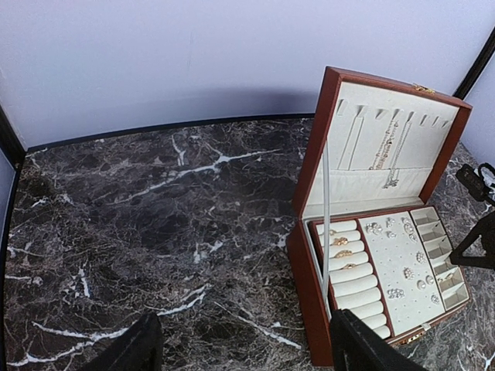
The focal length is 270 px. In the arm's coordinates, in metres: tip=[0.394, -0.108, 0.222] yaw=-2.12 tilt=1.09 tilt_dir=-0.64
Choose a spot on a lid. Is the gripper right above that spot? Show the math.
Lid: pixel (392, 131)
Spot straight below the gripper: (215, 351)
Offset right in the picture ≈ 0.183 m
Offset up in the picture ≈ 0.202 m
Picture right, in the arm's axes = (cos(yaw), sin(yaw)) = (cos(-2.12), sin(-2.12)) = (-0.522, -0.853)
Picture up, in the arm's axes = (-sin(yaw), cos(yaw)) = (0.853, -0.522)
Move = offset right * picture right + offset up * picture up = 0.183 * (-0.522, -0.853) + 0.202 * (0.853, -0.522) = (0.077, -0.262) m
Target = tip + move = (0.394, -0.108) + (0.077, -0.262) = (0.471, -0.370) m
Length of the move = sqrt(0.077^2 + (-0.262)^2) = 0.273 m
Lined up (within 0.02 m)? 0.273 >= 0.02, so no
